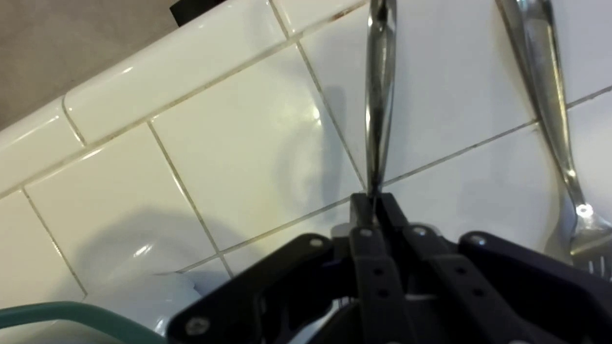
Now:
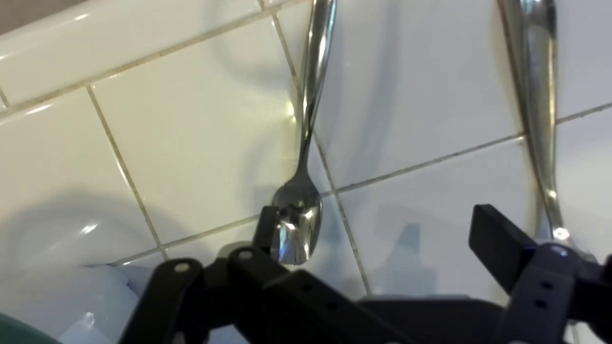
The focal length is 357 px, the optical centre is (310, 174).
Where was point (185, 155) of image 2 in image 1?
[232, 171]
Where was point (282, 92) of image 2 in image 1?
[311, 107]
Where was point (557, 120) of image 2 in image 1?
[567, 105]
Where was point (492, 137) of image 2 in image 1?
[507, 126]
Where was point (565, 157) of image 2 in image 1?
[580, 138]
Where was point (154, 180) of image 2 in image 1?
[208, 195]
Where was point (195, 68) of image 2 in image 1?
[235, 96]
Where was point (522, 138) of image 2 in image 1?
[536, 125]
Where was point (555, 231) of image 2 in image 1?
[578, 208]
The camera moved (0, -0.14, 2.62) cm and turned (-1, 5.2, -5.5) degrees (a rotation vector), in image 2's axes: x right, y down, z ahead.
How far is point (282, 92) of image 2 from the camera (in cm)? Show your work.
In image 1: (311, 107)
Lens distortion: small
Without the rotation = (311, 107) rotated by (1, -5.2, 5.5) degrees = (285, 99)
Shift in y = 99 - 92 = 7 px, too small to triangulate
Estimated depth ≈ 19.9 cm
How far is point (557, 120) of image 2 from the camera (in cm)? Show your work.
In image 1: (567, 105)
Lens distortion: small
Without the rotation = (567, 105) rotated by (1, -5.2, 5.5) degrees = (527, 125)
Shift in x = 527 - 557 = -30 px
Pixels from centre = 527 - 310 = 217 px
Depth = (focal length · move right - pixels from centre · move ahead) / shift = (357 · 0 - 217 · 2.62) / (-30) = (0 - 568.54) / (-30) = -568.54 / (-30) = 19.0 cm
